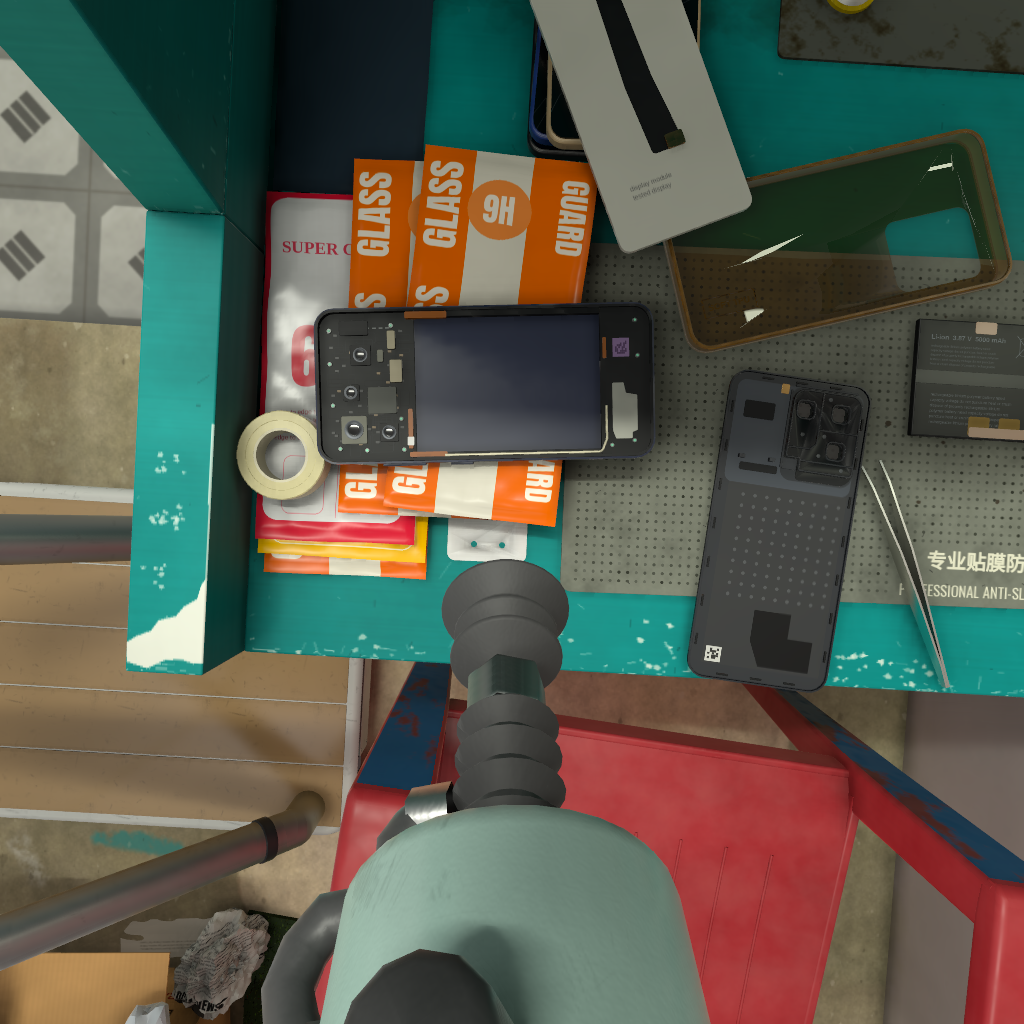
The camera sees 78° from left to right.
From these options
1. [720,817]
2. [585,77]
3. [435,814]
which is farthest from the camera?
[720,817]

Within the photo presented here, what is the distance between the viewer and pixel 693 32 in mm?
306

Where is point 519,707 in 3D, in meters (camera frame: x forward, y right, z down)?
(0.094, 0.001, 0.029)

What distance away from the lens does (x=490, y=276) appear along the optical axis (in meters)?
0.309

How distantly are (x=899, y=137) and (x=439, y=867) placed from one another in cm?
41.3

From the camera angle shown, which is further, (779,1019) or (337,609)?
(779,1019)

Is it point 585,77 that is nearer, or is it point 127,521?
point 585,77

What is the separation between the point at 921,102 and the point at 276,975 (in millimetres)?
445

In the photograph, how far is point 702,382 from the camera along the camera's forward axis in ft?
1.089

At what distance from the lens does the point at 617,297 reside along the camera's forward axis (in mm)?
331

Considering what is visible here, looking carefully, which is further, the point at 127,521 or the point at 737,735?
the point at 737,735

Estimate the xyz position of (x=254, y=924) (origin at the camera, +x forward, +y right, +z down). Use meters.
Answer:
(1.082, -0.443, 0.709)

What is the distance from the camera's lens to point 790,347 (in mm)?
332

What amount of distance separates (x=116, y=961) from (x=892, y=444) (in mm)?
1198

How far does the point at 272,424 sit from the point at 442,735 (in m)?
0.386

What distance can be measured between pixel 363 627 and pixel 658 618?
158 millimetres

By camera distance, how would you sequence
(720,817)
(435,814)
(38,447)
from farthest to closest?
(38,447) → (720,817) → (435,814)

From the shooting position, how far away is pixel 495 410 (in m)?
0.308

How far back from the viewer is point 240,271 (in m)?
0.306

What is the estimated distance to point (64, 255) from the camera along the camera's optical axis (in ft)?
3.546

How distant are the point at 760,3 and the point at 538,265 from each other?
7.36 inches

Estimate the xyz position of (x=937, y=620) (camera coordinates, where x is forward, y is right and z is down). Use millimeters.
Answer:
(338, 228, 58)

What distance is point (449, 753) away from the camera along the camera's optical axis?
67.1cm
